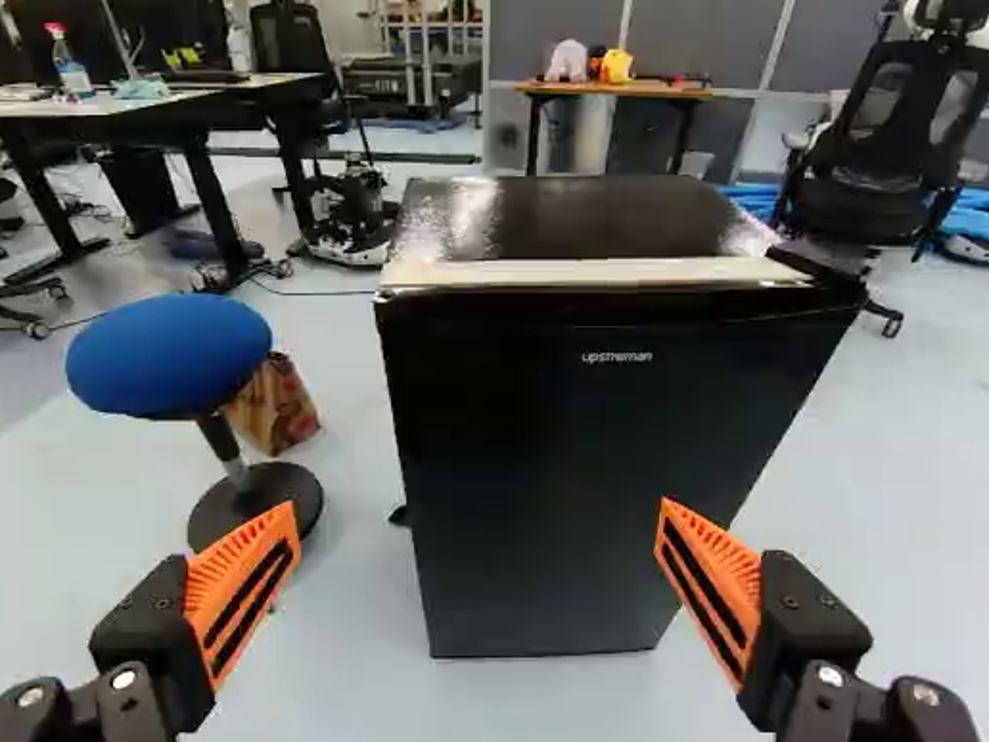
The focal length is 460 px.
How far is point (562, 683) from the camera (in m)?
0.861
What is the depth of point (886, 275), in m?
2.234
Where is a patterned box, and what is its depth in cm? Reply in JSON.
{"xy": [273, 411], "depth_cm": 124.1}
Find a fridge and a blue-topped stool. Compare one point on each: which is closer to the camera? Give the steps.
Fridge: pixel (579, 464), depth ≈ 54.7 cm
Blue-topped stool: pixel (173, 355), depth ≈ 69.7 cm
Depths: 54.7 < 69.7
Closer: fridge
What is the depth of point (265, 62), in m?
2.119
